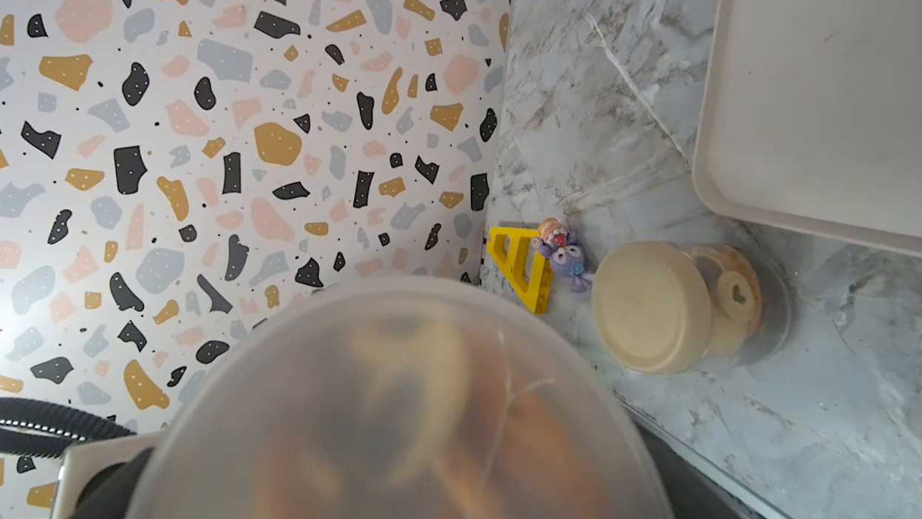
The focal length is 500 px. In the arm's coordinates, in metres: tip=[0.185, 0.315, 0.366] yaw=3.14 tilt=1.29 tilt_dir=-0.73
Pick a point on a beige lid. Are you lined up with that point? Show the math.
Beige lid: pixel (653, 306)
Going straight down, the gripper lands: right of the picture
Gap right in the picture ≈ -0.153 m
Gap up in the picture ≈ 0.035 m
Picture right, in the arm's axes = (cos(yaw), sin(yaw)) = (cos(3.14), sin(3.14)) = (-1.000, 0.002)
Picture up, in the arm's axes = (-sin(yaw), cos(yaw)) = (-0.002, -1.000)
Move = gap right × picture right + gap up × picture up = -0.153 × (-1.000, 0.002) + 0.035 × (-0.002, -1.000) = (0.153, -0.035) m
Target = tip + move = (0.185, 0.315) + (0.153, -0.035) = (0.338, 0.280) m
Length of the move = √(0.153² + (-0.035)²) = 0.157 m
Lined up (within 0.02 m)? 0.157 ≥ 0.02, so no
